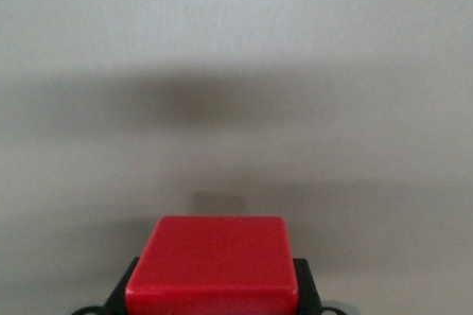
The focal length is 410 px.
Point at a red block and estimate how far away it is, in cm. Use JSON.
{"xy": [212, 289], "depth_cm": 12.0}
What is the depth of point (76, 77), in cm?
18.9
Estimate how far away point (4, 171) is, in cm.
19.5
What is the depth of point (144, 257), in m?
0.137
